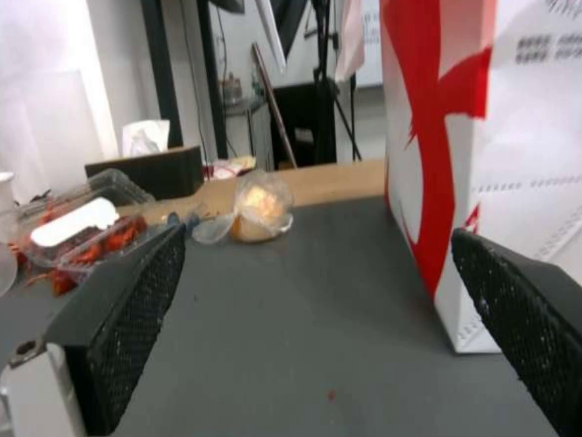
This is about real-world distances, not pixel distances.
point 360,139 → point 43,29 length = 2.281 m.
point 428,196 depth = 0.265 m.
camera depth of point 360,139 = 2.686 m.
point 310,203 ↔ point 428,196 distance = 0.312 m.
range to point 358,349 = 0.256 m.
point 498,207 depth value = 0.207 m.
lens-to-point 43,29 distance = 0.727 m.
